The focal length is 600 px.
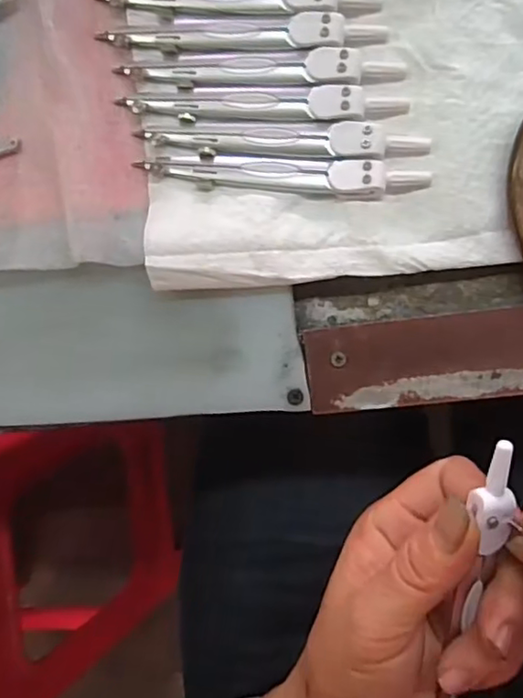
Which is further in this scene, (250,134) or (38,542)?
(38,542)

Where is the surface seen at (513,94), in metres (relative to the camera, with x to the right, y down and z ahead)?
(0.105, -0.106, 0.241)

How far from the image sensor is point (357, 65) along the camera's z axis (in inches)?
9.77

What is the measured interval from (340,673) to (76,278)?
19.9 cm

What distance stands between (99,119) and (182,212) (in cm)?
6.1

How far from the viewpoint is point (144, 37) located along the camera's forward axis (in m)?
0.272

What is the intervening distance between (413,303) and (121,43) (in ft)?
0.587

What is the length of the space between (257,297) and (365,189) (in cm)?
6.7

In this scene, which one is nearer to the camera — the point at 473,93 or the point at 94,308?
the point at 473,93

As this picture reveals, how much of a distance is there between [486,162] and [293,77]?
0.297ft

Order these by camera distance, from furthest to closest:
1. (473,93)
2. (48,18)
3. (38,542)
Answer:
(38,542) > (48,18) > (473,93)

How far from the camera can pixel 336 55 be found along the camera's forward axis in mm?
249

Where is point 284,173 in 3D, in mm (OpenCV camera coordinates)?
(10, -77, 259)

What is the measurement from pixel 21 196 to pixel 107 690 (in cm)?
129.3

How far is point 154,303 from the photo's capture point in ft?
0.916

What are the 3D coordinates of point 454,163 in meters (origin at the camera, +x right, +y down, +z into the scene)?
(0.081, -0.078, 0.244)

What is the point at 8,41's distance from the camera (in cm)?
28.5

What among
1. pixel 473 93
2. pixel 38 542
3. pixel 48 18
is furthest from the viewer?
pixel 38 542

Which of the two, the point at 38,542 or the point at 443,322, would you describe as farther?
the point at 38,542

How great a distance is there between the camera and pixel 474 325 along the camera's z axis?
25.6 centimetres

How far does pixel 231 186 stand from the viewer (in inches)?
10.45

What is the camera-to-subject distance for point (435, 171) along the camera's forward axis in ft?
0.811

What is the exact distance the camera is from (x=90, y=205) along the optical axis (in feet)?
0.885
